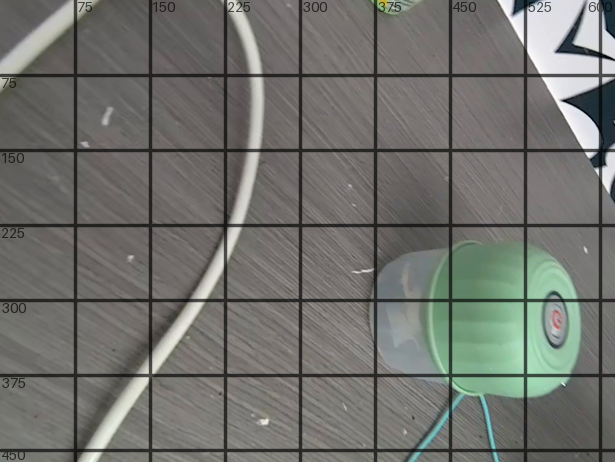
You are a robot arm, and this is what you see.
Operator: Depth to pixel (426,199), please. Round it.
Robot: roughly 37 centimetres
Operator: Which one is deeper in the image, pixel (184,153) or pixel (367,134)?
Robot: pixel (367,134)
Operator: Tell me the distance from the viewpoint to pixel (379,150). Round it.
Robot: roughly 35 centimetres
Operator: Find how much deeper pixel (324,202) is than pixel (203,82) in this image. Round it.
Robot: roughly 5 centimetres
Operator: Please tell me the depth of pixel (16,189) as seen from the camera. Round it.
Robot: roughly 20 centimetres
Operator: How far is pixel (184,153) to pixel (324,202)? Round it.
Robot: roughly 10 centimetres
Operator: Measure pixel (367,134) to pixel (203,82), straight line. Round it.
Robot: roughly 13 centimetres
